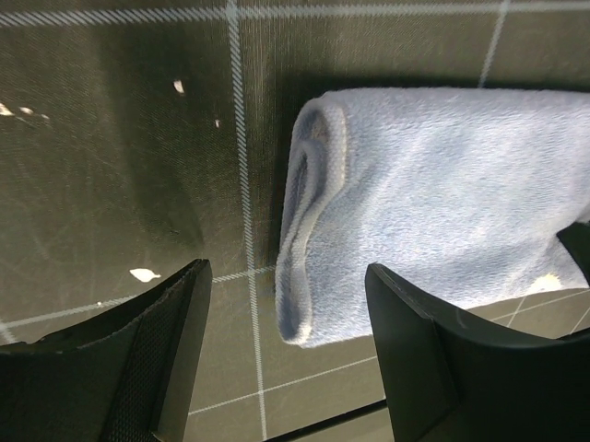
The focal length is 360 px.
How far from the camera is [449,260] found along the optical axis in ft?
0.60

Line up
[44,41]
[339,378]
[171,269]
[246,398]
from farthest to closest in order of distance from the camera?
1. [339,378]
2. [246,398]
3. [171,269]
4. [44,41]

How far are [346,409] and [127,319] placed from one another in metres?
0.26

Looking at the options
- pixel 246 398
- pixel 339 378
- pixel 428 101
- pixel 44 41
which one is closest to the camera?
pixel 44 41

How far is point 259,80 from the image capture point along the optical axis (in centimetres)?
12.3

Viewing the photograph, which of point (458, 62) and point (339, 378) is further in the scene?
point (339, 378)

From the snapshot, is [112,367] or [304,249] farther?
[304,249]

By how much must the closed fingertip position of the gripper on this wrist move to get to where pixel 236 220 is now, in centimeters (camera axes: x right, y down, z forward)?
(-2.2, -1.9, 0.4)

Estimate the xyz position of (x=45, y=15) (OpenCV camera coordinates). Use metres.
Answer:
(-0.067, -0.055, 0.095)

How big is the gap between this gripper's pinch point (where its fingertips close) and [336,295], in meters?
0.03

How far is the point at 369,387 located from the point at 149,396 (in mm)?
238

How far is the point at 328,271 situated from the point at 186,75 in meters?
0.09

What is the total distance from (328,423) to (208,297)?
0.699 feet

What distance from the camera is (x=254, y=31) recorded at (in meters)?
0.11

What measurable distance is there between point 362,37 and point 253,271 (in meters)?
0.11

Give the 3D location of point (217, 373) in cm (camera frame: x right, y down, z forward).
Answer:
(-4.6, 8.8, 21.0)

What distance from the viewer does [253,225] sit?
6.18 inches

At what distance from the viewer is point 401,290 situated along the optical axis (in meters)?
0.10

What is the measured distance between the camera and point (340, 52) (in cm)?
12.6

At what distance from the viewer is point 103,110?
0.11m

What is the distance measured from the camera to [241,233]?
157 mm

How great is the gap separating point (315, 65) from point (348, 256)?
7.6 centimetres

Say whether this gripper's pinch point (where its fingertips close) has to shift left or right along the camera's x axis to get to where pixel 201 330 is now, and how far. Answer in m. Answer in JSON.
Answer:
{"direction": "left", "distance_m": 0.031}

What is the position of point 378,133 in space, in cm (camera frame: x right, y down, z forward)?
(2.8, -3.0, 12.2)

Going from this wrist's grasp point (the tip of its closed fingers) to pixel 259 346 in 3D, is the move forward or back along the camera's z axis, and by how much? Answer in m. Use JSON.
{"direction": "forward", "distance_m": 0.059}

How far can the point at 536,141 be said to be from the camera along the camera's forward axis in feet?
0.50

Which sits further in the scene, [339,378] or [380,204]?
[339,378]
